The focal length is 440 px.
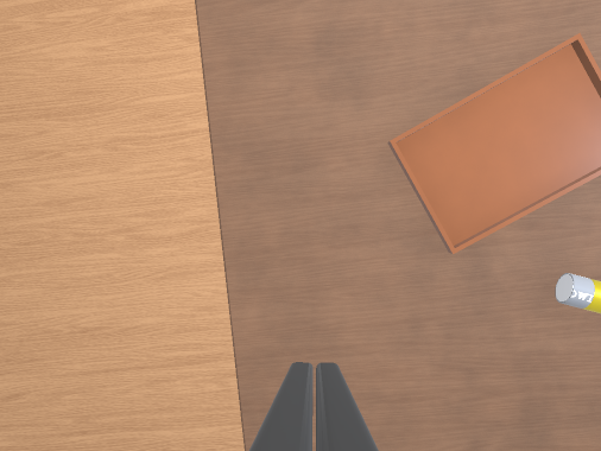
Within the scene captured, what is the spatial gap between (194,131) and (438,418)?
0.92 m

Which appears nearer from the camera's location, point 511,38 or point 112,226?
point 511,38

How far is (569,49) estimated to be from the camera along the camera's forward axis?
36.1cm

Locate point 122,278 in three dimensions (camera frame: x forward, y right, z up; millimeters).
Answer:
(1140, -465, -138)

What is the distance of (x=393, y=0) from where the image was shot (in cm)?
37.1

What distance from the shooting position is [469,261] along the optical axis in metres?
0.38

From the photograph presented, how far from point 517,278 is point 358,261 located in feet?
0.45

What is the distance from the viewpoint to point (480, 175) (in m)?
0.37

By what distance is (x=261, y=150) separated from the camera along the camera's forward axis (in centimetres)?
38.5

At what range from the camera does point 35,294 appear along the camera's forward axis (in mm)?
1157

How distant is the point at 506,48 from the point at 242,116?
0.23 m

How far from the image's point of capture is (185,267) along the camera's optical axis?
1.13 m

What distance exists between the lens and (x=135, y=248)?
1.13m

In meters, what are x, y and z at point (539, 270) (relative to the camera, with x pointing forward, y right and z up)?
(0.376, 0.207, -0.038)

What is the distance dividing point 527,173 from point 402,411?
23.5 centimetres

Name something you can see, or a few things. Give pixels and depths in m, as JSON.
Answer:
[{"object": "tray", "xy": [508, 145], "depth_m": 0.369}, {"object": "battery", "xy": [581, 292], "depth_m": 0.349}]

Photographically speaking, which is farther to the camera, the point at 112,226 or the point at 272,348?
the point at 112,226
